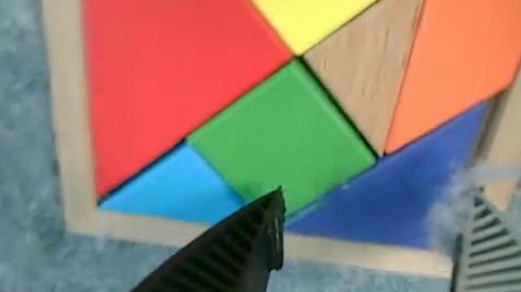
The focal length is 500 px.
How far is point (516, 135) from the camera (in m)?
0.13
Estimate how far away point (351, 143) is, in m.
0.13
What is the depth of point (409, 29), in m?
0.11
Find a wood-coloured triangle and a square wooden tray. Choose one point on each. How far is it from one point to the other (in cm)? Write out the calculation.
Wood-coloured triangle: at (369, 82), depth: about 11.9 cm
Square wooden tray: at (51, 88), depth: about 12.1 cm
Difference in the image plane: about 7.7 cm
Depth difference = 12.1 - 11.9 = 0.2 cm
Distance = sqrt(difference in the image plane^2 + depth difference^2) = sqrt(7.7^2 + 0.2^2) = 7.7 cm
